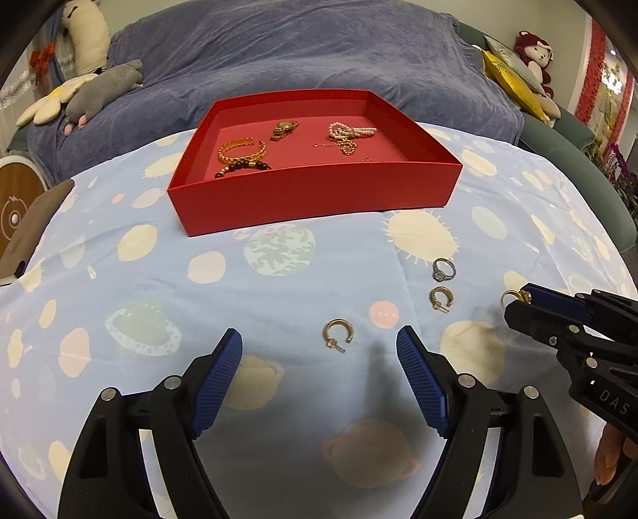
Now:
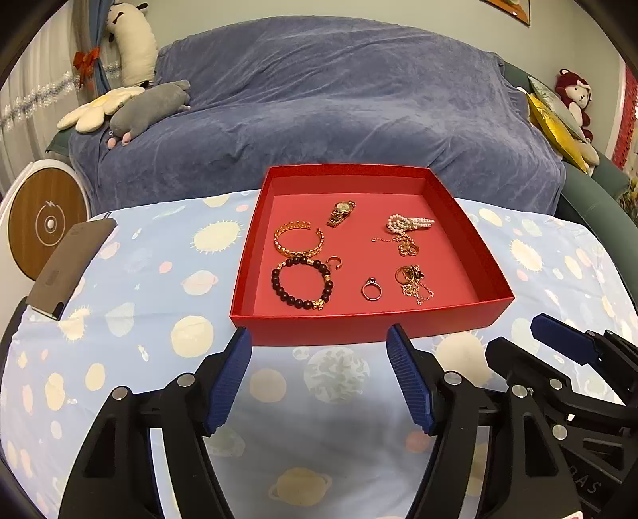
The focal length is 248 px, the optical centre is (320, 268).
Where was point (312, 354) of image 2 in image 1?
[253, 233]
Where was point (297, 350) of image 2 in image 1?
[238, 232]
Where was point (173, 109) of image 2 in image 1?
[126, 88]
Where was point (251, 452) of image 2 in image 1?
[187, 343]
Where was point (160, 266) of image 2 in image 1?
[113, 198]
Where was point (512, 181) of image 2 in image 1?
[467, 124]
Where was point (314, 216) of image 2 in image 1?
[258, 134]
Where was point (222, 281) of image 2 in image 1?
hidden
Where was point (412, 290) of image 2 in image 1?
hidden
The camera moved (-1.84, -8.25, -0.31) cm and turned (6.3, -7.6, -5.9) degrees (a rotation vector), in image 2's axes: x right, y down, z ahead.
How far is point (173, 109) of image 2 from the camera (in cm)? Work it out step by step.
Match in image 1: (126, 88)
Lens distortion: too large to triangulate
Depth: about 81.0 cm
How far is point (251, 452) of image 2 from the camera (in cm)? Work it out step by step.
Match in image 1: (187, 343)
Lens distortion: too large to triangulate
Depth: about 14.1 cm
